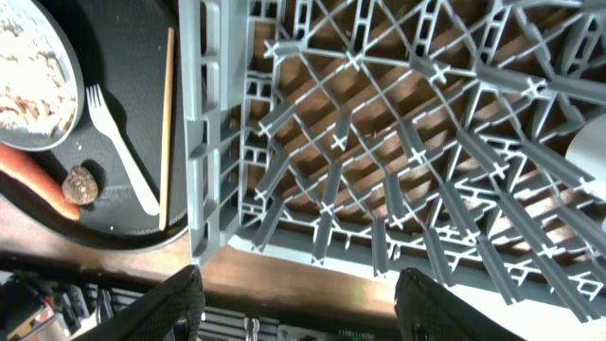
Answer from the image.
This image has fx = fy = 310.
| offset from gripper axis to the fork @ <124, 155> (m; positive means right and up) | (-0.21, -0.06) |
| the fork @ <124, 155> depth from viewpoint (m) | 0.36 |
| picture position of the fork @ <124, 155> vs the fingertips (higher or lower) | higher |
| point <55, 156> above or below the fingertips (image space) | above |
